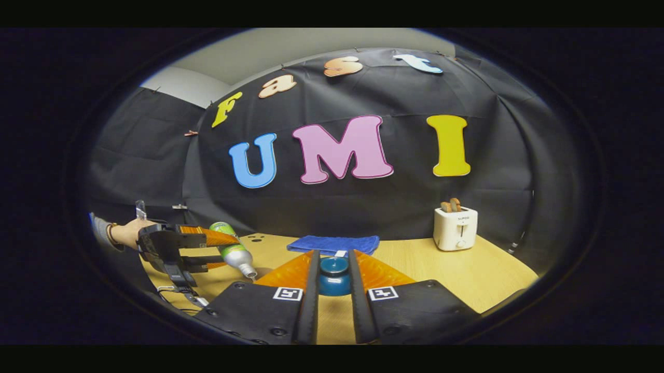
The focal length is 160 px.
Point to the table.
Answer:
[467,269]

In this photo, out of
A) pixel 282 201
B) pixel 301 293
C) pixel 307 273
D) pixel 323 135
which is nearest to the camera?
pixel 301 293

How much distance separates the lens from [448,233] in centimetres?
35.3

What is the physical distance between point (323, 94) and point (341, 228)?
0.655 metres

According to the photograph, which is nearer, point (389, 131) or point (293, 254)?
point (389, 131)

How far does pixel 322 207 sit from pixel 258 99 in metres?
0.777

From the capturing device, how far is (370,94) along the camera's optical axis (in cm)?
44.0

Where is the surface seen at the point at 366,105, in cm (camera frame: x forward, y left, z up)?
(46.2, -12.5, 38.8)

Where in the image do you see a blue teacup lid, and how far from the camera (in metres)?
(333, 277), 0.110 metres

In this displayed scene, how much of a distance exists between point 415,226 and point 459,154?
0.354 metres

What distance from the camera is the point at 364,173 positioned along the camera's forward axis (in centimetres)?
54.7

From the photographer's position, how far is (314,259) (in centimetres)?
12.2

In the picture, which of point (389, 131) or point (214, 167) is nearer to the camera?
point (389, 131)

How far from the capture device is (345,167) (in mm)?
567

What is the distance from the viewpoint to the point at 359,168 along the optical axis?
548 mm

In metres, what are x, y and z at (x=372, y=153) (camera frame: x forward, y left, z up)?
(0.511, -0.139, 0.178)

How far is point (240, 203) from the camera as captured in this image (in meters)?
0.852

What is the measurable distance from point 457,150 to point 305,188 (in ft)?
2.087

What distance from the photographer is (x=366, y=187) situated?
22.13 inches
